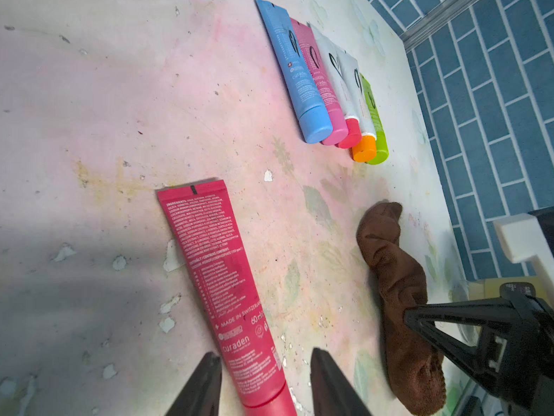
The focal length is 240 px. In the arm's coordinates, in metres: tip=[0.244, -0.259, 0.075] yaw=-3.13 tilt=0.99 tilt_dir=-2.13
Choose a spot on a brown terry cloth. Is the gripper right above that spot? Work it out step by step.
Brown terry cloth: at (412, 357)
Going straight down, the gripper lands at: (200, 335)
Offset right in the picture ≈ 0.203 m
Offset up in the picture ≈ -0.031 m
Picture right, in the arm's axes = (cos(yaw), sin(yaw)) = (cos(-3.13), sin(-3.13)) = (-1.000, -0.012)
Picture up, in the arm's axes = (-sin(yaw), cos(yaw)) = (0.012, -1.000)
Move = offset right × picture right + offset up × picture up = 0.203 × (-1.000, -0.012) + (-0.031) × (0.012, -1.000) = (-0.203, 0.029) m
Target = tip + move = (0.244, -0.259) + (-0.203, 0.029) = (0.041, -0.230) m
Length of the move = √((-0.203)² + 0.029²) = 0.205 m
Lined up (within 0.02 m)? 0.205 ≥ 0.02, so no
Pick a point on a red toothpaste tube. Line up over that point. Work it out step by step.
Red toothpaste tube: at (196, 206)
Going straight down, the gripper lands at: (200, 335)
Offset right in the picture ≈ -0.012 m
Offset up in the picture ≈ 0.071 m
Picture right, in the arm's axes = (cos(yaw), sin(yaw)) = (cos(-3.13), sin(-3.13)) = (-1.000, -0.012)
Picture up, in the arm's axes = (-sin(yaw), cos(yaw)) = (0.012, -1.000)
Move = offset right × picture right + offset up × picture up = -0.012 × (-1.000, -0.012) + 0.071 × (0.012, -1.000) = (0.013, -0.071) m
Target = tip + move = (0.244, -0.259) + (0.013, -0.071) = (0.257, -0.330) m
Length of the move = √(0.013² + (-0.071)²) = 0.072 m
Lined up before the move (within 0.02 m)? 0.072 ≥ 0.02, so no
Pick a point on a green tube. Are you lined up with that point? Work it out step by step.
Green tube: at (382, 146)
Going straight down, the gripper lands at: (200, 335)
Offset right in the picture ≈ 0.217 m
Offset up in the picture ≈ 0.193 m
Picture right, in the arm's axes = (cos(yaw), sin(yaw)) = (cos(-3.13), sin(-3.13)) = (-1.000, -0.012)
Picture up, in the arm's axes = (-sin(yaw), cos(yaw)) = (0.012, -1.000)
Move = offset right × picture right + offset up × picture up = 0.217 × (-1.000, -0.012) + 0.193 × (0.012, -1.000) = (-0.215, -0.196) m
Target = tip + move = (0.244, -0.259) + (-0.215, -0.196) = (0.029, -0.455) m
Length of the move = √((-0.215)² + (-0.196)²) = 0.291 m
Lined up (within 0.02 m)? 0.291 ≥ 0.02, so no
